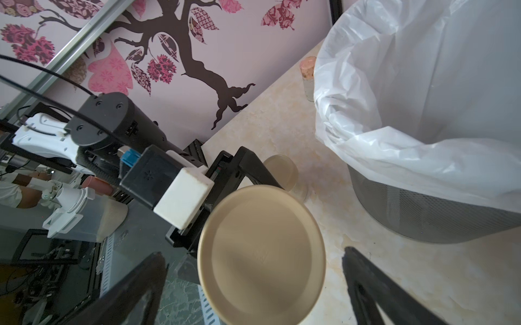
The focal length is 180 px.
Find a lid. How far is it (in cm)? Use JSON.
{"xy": [262, 253], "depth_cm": 11.5}
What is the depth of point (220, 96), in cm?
72.7
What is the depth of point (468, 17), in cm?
21.8
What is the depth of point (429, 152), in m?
0.118
